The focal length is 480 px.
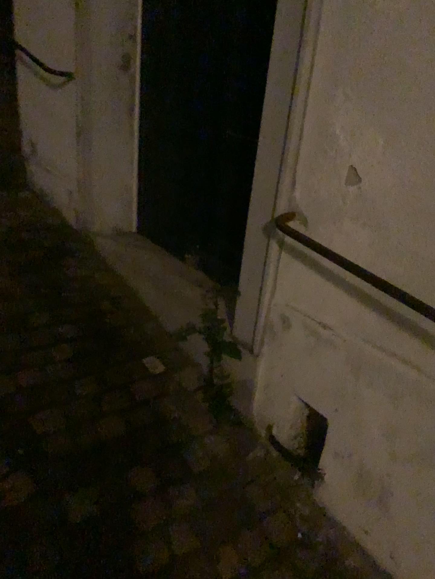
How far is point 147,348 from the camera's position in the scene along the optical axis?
75.1 inches

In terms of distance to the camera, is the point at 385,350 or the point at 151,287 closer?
the point at 385,350

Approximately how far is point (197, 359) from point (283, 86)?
103cm

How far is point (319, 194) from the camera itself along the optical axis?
1271mm

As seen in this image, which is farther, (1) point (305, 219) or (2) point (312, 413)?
(2) point (312, 413)

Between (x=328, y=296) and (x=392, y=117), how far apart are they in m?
0.48

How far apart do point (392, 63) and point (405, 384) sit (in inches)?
29.1

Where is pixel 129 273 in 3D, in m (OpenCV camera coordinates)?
(-0.39, -0.04, 2.15)

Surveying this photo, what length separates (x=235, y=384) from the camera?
1649 millimetres

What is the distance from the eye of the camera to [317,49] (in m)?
1.19

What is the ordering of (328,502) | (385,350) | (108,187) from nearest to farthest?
1. (385,350)
2. (328,502)
3. (108,187)

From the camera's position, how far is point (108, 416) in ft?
5.21

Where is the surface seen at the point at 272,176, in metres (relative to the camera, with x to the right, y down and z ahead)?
(0.16, -0.30, 1.37)

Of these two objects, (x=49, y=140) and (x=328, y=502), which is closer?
(x=328, y=502)

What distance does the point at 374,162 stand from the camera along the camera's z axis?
1139mm

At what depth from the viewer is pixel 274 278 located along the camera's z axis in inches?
57.6

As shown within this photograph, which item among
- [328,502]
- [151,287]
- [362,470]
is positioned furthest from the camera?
[151,287]

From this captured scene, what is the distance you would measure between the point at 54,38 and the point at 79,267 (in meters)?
1.13

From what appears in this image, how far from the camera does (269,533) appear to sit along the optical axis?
1.35 m

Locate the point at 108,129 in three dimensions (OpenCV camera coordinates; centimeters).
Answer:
(-51, -73, 228)

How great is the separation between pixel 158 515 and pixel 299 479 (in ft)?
1.48

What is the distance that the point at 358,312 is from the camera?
1.25 meters

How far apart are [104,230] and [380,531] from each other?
5.93 ft
